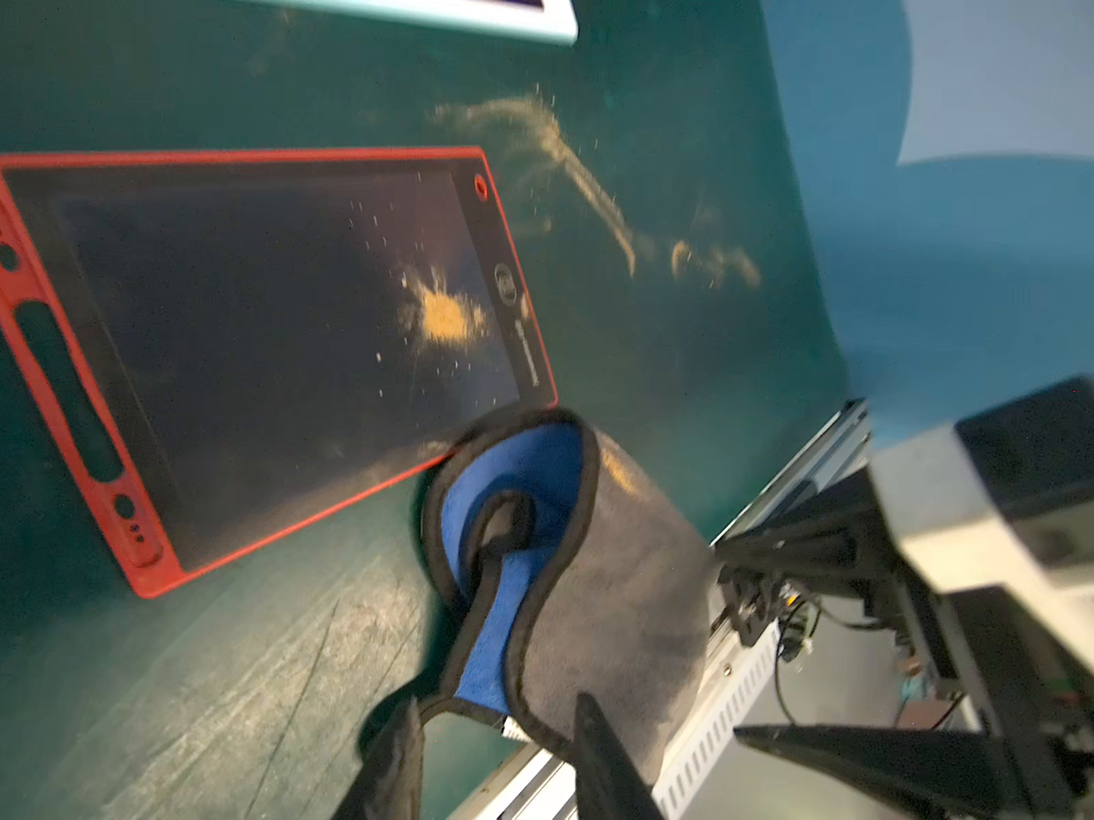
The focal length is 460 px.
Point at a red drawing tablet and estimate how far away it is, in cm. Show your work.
Location: (245, 342)
Endpoints: (28, 386), (489, 170)
Size in the image = sqrt((489 - 28)**2 + (386 - 170)**2) = 509 px
Real size ~ 22.7 cm
Distance = focal length * real size / size in the image = 460 * 22.7 / 509 = 20.5 cm
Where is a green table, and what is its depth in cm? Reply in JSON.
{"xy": [61, 674], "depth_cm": 15.1}
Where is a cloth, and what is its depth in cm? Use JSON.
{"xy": [615, 568], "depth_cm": 23.5}
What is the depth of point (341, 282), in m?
0.21
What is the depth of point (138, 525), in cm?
16.5
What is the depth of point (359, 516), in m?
0.21
